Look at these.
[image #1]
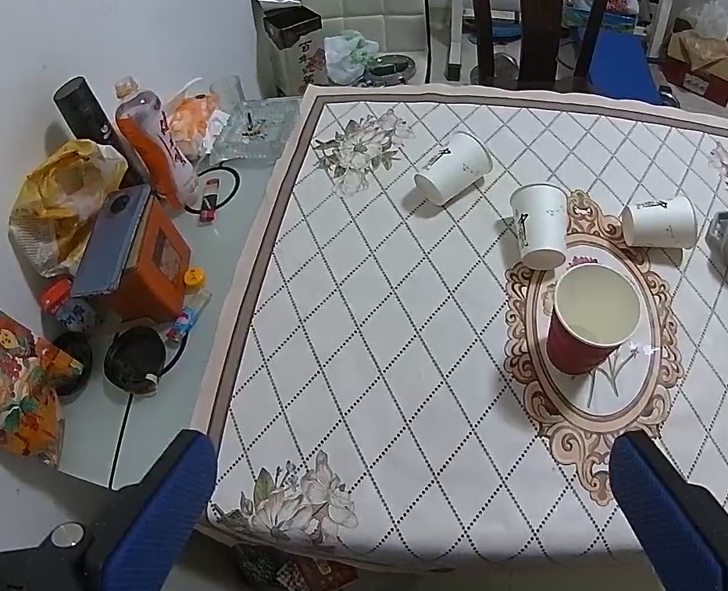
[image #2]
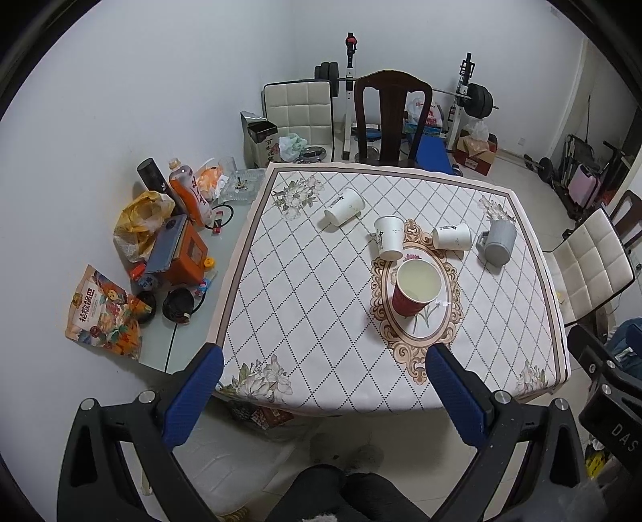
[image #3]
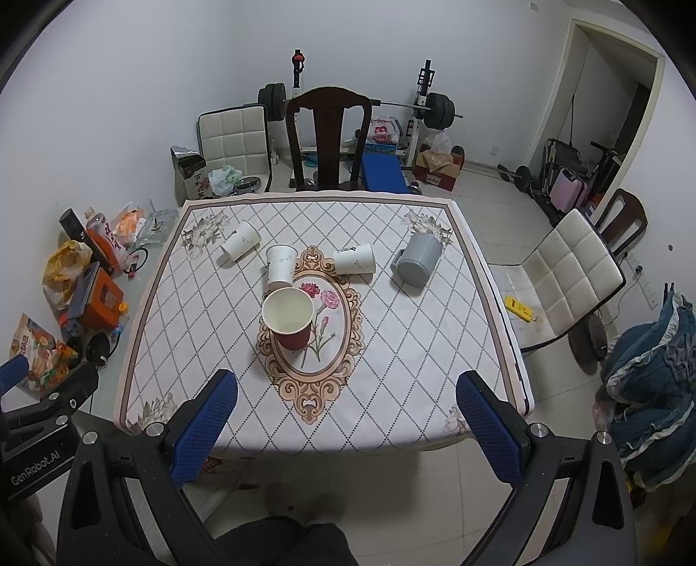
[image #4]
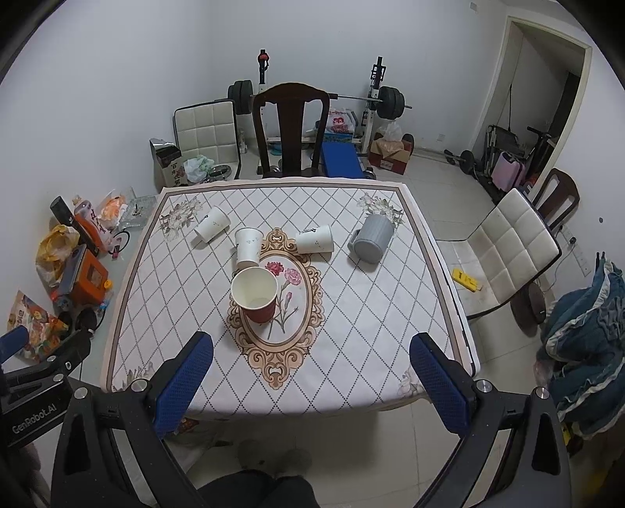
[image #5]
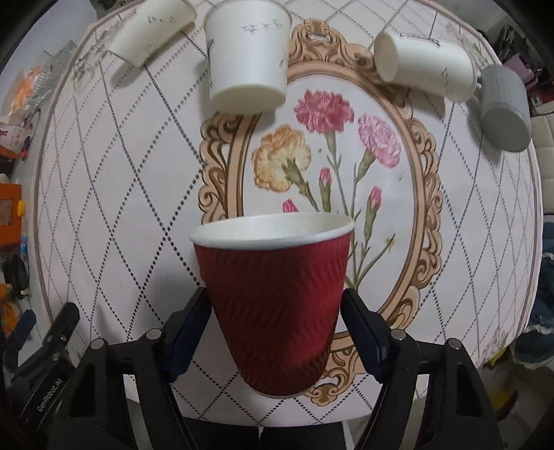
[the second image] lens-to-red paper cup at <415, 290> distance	40.6cm
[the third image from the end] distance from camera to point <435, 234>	72.2cm
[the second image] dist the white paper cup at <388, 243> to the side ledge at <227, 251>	40.2cm
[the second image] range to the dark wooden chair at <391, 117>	109.6cm
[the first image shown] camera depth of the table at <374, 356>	52.9cm
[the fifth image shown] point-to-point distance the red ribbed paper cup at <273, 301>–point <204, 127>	14.7cm
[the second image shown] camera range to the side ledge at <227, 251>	61.1cm
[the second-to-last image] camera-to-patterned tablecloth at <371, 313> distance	52.9cm
